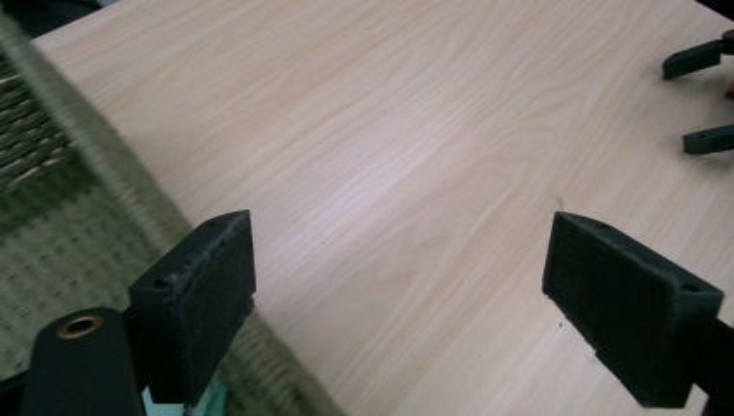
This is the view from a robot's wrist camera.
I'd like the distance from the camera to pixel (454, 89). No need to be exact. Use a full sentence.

Pixel (454, 89) sits 33 cm from the camera.

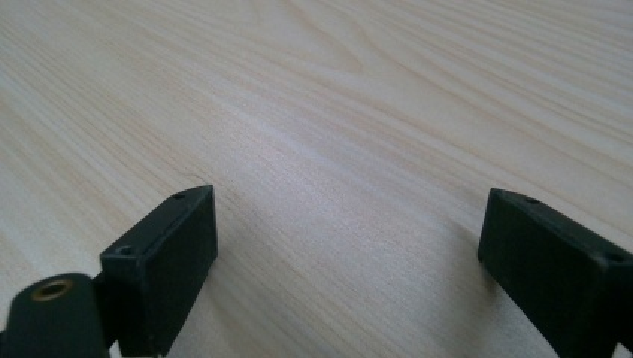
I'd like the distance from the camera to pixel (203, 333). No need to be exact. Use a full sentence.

Pixel (203, 333) sits 9 cm from the camera.

